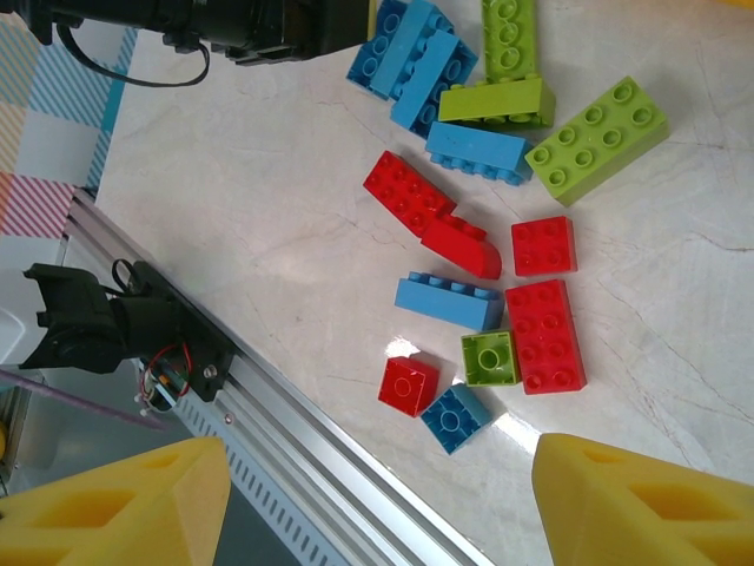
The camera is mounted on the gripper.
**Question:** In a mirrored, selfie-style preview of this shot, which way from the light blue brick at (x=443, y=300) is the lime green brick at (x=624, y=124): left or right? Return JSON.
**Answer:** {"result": "left"}

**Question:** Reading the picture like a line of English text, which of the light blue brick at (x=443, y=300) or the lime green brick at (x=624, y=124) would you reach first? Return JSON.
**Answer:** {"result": "the light blue brick"}

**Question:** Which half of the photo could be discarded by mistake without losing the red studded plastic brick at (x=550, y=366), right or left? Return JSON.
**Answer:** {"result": "left"}

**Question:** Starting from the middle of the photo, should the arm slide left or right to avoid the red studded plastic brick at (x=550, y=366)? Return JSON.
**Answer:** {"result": "left"}

